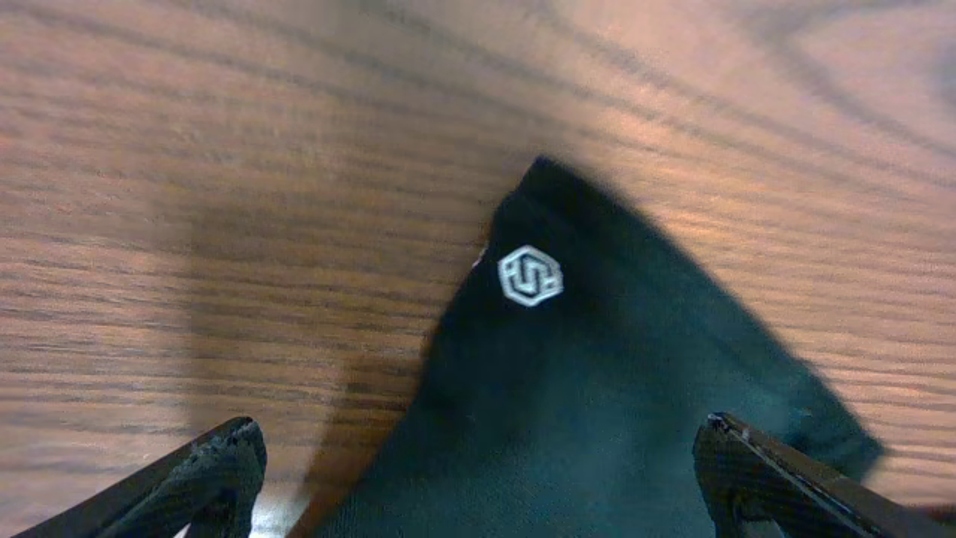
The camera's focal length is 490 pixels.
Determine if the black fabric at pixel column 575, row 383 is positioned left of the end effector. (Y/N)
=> N
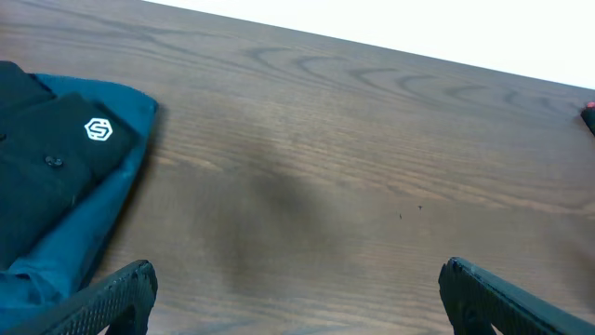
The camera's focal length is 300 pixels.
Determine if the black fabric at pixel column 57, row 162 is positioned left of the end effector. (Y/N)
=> Y
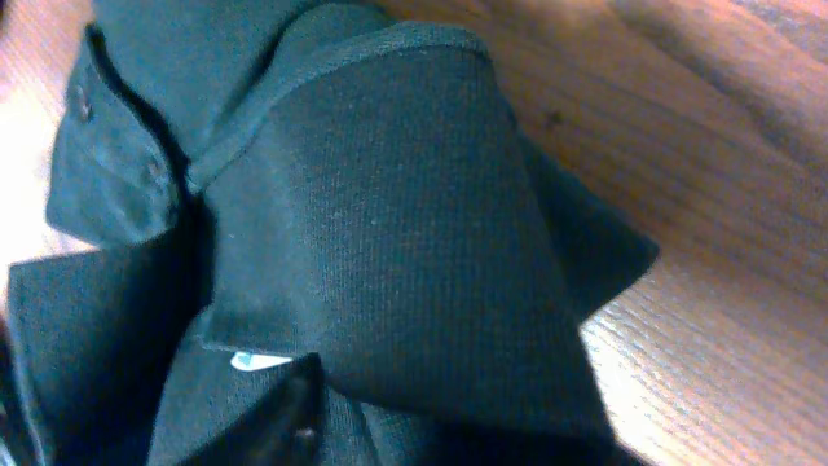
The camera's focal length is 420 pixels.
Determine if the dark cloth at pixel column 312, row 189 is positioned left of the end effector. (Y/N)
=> Y
